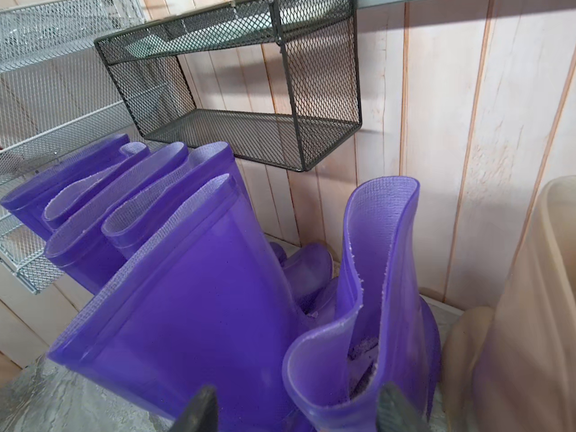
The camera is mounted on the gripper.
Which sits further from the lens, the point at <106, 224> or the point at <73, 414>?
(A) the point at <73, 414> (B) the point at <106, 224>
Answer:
A
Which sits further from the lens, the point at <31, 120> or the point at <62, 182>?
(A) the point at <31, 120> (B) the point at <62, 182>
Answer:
A
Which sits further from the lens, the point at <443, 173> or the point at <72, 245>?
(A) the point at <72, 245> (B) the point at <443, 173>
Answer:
B
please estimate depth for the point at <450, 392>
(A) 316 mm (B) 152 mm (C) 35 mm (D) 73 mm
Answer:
A
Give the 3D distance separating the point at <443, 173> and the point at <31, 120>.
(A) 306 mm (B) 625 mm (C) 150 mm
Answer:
B
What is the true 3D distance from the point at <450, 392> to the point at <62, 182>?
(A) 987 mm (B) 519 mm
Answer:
B
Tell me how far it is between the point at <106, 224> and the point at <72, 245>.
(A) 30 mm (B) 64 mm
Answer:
A
